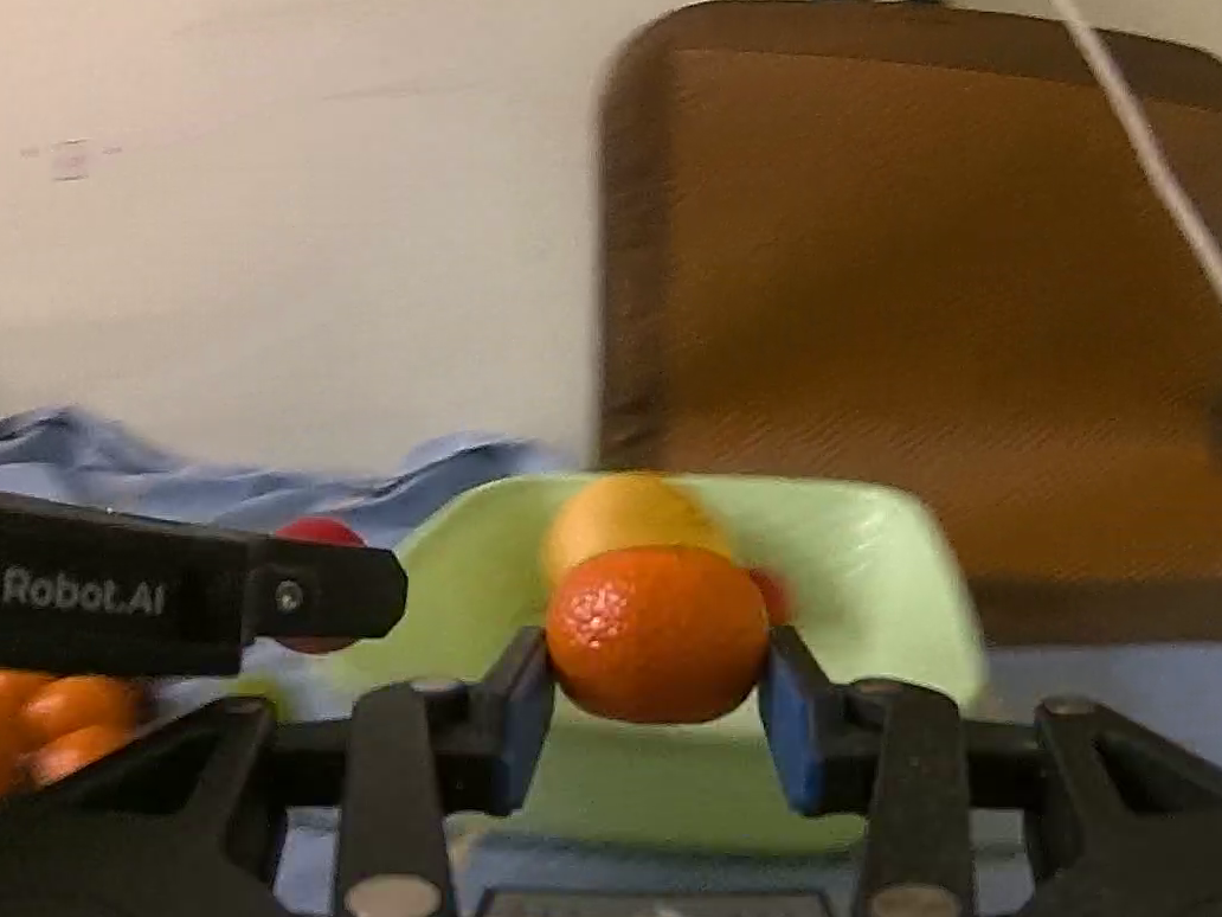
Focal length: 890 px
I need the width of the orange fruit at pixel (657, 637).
Just about 3.2 cm.
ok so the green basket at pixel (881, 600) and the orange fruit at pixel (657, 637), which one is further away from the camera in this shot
I'd go with the green basket.
